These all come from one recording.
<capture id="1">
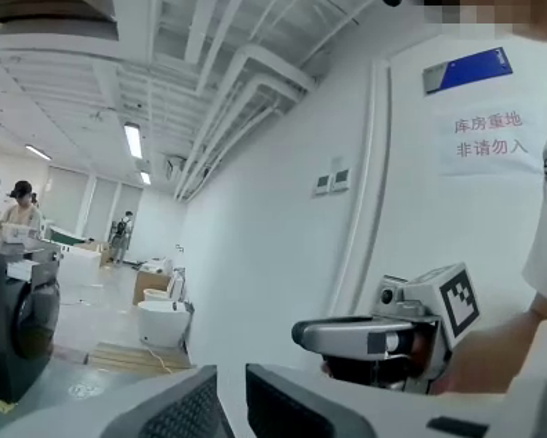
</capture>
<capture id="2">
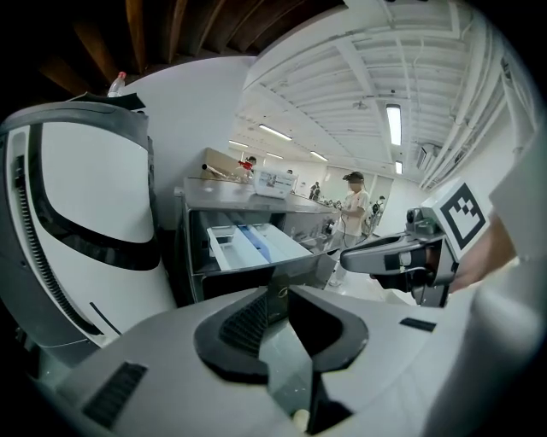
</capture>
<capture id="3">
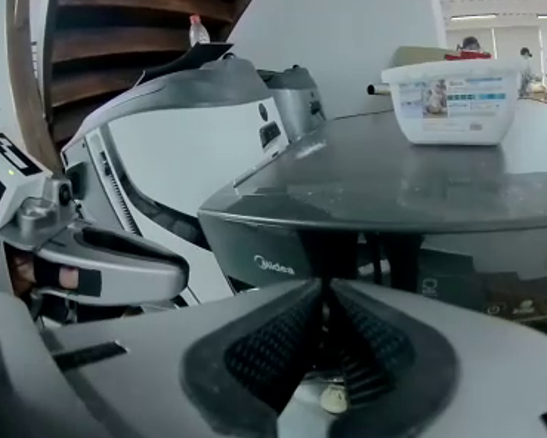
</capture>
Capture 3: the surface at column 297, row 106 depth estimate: 102 cm
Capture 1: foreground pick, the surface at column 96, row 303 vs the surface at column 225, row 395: the surface at column 225, row 395
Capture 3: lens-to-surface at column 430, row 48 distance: 85 cm
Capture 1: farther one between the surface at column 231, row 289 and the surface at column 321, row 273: the surface at column 231, row 289
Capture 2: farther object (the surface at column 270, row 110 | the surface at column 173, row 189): the surface at column 270, row 110
